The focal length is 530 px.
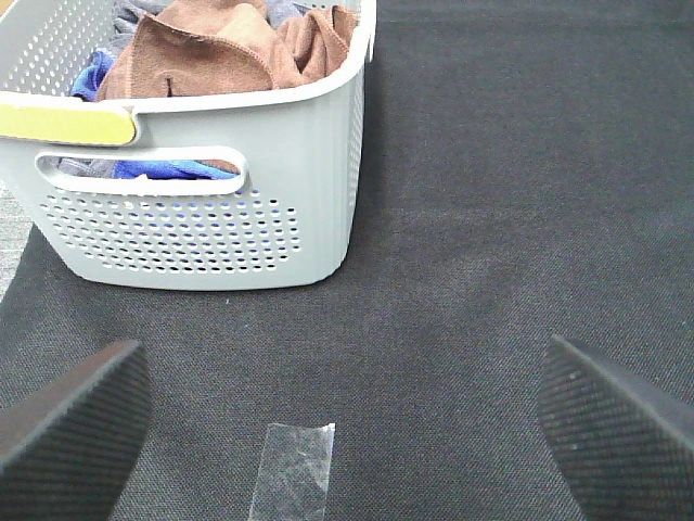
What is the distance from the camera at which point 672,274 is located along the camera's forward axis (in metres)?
0.426

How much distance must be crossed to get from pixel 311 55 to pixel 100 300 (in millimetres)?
281

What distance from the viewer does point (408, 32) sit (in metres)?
0.668

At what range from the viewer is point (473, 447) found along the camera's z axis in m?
0.346

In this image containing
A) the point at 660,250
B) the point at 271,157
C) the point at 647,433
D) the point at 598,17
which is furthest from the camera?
the point at 598,17

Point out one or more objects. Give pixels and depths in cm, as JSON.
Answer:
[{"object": "brown terry towel", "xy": [222, 49], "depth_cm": 44.3}, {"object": "grey perforated basket", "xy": [218, 223], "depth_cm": 35.2}]

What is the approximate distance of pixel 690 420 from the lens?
84mm

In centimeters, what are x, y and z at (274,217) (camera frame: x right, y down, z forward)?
(-4.6, -1.3, 35.1)

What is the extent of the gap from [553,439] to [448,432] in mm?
253

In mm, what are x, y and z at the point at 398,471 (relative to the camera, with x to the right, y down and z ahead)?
(33, 147, 337)

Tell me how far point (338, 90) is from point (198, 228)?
0.457 feet

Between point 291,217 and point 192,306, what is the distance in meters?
0.127

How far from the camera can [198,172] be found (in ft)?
1.201

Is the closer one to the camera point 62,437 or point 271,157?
point 62,437

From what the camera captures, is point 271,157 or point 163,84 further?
point 163,84

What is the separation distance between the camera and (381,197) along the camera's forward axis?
0.489 meters

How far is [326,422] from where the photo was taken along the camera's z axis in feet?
1.177

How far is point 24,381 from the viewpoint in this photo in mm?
384
